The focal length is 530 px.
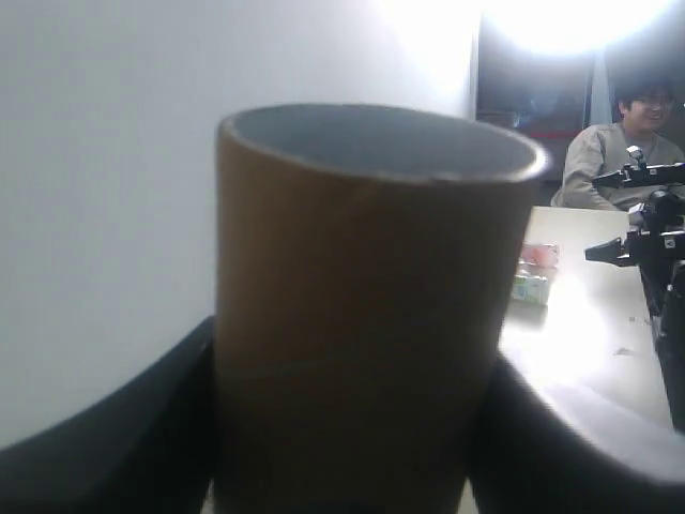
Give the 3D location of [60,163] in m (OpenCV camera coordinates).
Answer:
(-0.300, -0.075, 0.571)

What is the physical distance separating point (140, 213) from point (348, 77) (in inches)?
26.23

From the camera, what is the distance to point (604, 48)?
8.446 ft

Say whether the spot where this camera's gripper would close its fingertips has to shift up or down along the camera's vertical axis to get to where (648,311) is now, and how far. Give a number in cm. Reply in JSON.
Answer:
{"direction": "down", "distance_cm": 14.3}

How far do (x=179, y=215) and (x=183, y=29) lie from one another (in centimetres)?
25.0

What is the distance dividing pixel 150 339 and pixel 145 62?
14.22 inches

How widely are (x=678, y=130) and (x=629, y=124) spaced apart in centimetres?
25.1

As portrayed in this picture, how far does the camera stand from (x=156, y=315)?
724 mm

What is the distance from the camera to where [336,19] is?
1111 millimetres

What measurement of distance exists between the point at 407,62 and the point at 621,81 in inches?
56.42

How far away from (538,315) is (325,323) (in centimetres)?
122.5

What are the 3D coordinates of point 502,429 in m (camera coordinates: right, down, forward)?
(0.027, 0.033, 0.090)

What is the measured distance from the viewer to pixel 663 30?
2.380m

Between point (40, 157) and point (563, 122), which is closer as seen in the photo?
point (40, 157)

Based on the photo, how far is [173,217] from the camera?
73.3 centimetres

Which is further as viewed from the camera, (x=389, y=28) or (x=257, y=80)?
(x=389, y=28)

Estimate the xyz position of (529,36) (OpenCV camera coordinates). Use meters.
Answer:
(0.901, -0.934, 2.534)

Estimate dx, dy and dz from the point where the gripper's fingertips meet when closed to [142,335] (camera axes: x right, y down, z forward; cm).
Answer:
(-26.4, 10.5, 58.6)

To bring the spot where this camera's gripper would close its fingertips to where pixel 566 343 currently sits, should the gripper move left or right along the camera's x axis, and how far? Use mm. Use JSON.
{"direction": "right", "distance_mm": 464}

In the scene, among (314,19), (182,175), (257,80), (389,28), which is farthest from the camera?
(389,28)

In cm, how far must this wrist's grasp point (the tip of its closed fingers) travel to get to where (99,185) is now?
57.9

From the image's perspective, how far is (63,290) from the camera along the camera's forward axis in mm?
591

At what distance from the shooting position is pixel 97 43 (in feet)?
1.952

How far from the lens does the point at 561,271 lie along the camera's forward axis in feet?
4.691

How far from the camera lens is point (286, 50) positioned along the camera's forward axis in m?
0.944

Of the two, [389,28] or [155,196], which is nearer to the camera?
[155,196]

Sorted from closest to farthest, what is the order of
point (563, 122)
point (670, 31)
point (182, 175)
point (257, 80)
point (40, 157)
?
point (40, 157) < point (182, 175) < point (257, 80) < point (670, 31) < point (563, 122)
